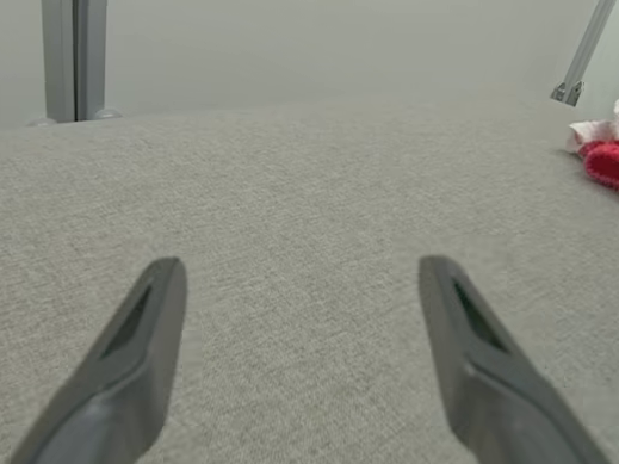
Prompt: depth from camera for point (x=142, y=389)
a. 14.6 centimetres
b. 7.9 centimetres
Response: b.

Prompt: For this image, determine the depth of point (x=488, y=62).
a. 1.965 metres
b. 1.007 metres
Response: b.

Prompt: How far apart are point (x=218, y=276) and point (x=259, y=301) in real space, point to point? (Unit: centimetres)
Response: 1.9 centimetres

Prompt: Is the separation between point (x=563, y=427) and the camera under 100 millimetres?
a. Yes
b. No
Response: a.

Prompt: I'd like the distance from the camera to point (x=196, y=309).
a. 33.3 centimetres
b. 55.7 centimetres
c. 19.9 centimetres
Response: c.

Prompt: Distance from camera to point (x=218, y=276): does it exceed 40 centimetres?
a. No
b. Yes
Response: a.

